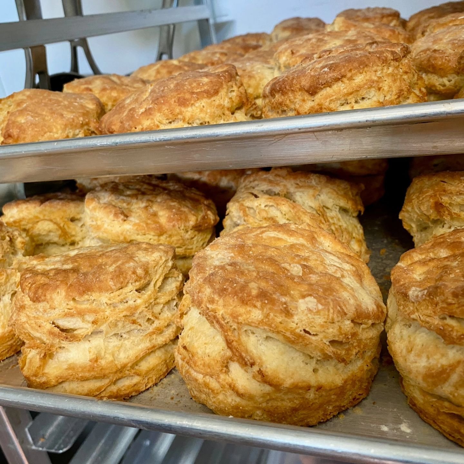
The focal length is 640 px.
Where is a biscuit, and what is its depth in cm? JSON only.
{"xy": [279, 325], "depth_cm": 23.5}
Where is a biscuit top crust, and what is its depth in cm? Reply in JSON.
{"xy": [286, 285], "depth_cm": 24.7}
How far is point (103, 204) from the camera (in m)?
0.332
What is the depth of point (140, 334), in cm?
28.2
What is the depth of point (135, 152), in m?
0.273
